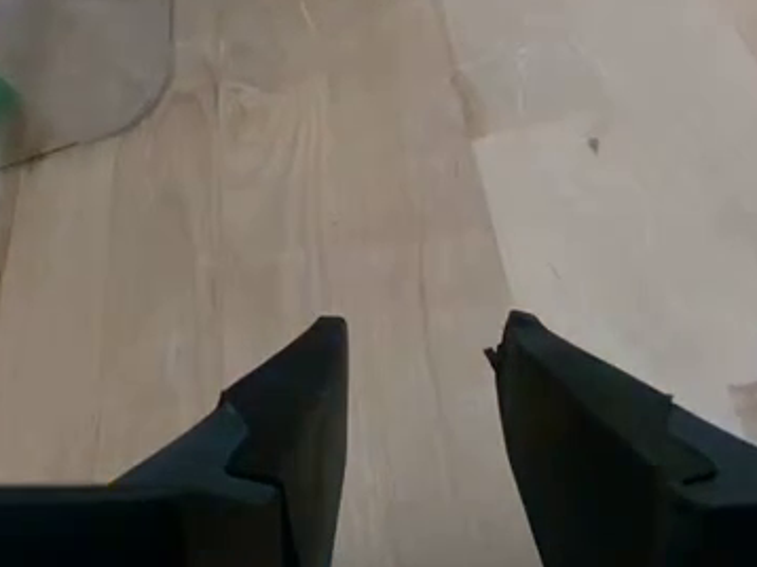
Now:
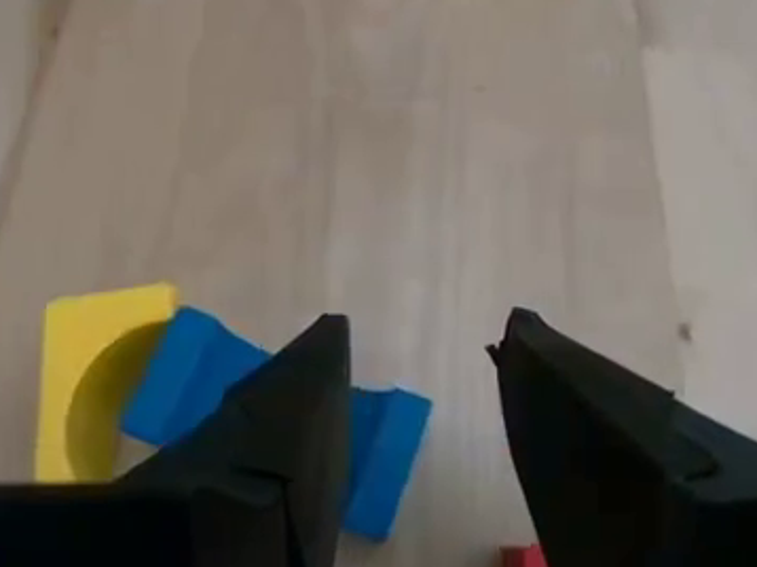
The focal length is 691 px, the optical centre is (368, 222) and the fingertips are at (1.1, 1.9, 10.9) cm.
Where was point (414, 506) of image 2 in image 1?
out of view
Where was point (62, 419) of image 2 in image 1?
out of view
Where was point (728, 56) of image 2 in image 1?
[551, 121]
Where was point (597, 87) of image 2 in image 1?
[436, 190]
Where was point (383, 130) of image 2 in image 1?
[258, 286]
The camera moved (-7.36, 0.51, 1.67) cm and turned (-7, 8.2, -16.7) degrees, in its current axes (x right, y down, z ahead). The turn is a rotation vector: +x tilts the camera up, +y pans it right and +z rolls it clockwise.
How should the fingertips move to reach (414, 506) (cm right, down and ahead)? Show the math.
Same point in image 1: out of view, so can't triangulate
Depth ≈ 16.1 cm
Right of the camera = (x − centre x) × depth ÷ focal length = (414 − 368) × 16.1 ÷ 691 = 1.1 cm
Down from the camera = (y − centre y) × depth ÷ focal length = (506 − 222) × 16.1 ÷ 691 = 6.6 cm
From the fingertips = (right, down, depth) − fingertips = (1.1, 6.6, 16.1) − (1.1, 1.9, 10.9) = (0.0, 4.7, 5.2) cm
Between the fingers? no
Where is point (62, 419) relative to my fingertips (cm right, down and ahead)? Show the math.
Same point in image 1: out of view, so can't triangulate
Depth ≈ 14.3 cm
Right of the camera = (x − centre x) × depth ÷ focal length = (62 − 368) × 14.3 ÷ 691 = -6.3 cm
Down from the camera = (y − centre y) × depth ÷ focal length = (419 − 222) × 14.3 ÷ 691 = 4.1 cm
From the fingertips = (right, down, depth) − fingertips = (-6.3, 4.1, 14.3) − (1.1, 1.9, 10.9) = (-7.4, 2.2, 3.4) cm
Between the fingers? no
